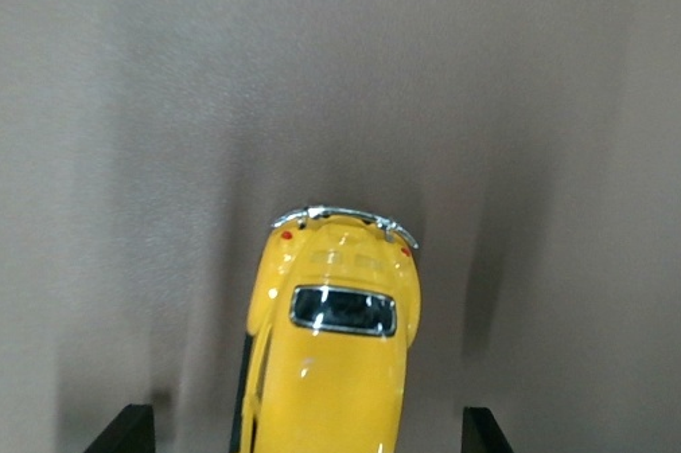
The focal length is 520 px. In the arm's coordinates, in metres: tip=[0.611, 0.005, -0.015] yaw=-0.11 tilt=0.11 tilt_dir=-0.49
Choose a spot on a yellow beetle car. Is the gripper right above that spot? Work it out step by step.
Yellow beetle car: pixel (327, 391)
Where the gripper would land: (310, 417)
Error right in the image ≈ 0.004 m
Error up in the image ≈ 0.029 m
Image right, in the arm's axes = (cos(yaw), sin(yaw)) = (cos(-0.11), sin(-0.11)) = (0.994, -0.110)
Image up, in the arm's axes = (-sin(yaw), cos(yaw)) = (0.110, 0.994)
Move = error right × image right + error up × image up = 0.004 × (0.994, -0.110) + 0.029 × (0.110, 0.994) = (0.007, 0.028) m
Target = tip + move = (0.611, 0.005) + (0.007, 0.028) = (0.618, 0.033) m
Distance to move = √(0.007² + 0.028²) = 0.029 m
Lined up (within 0.02 m)? 0.029 ≥ 0.02, so no
